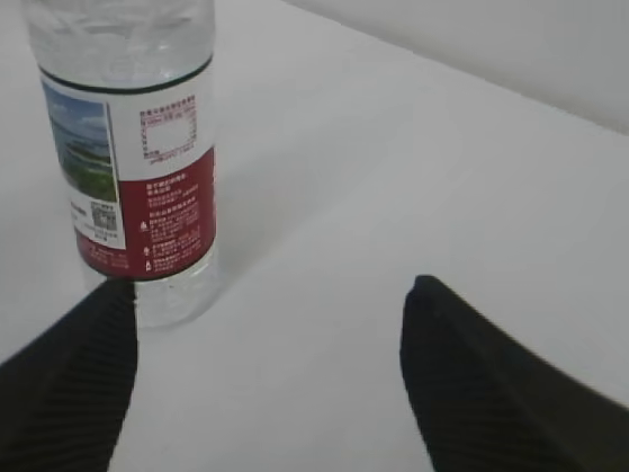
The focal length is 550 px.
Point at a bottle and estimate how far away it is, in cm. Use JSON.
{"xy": [117, 3], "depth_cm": 16.9}
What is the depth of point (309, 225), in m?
0.315
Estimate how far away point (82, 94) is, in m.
0.178
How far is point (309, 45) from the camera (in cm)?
50.3
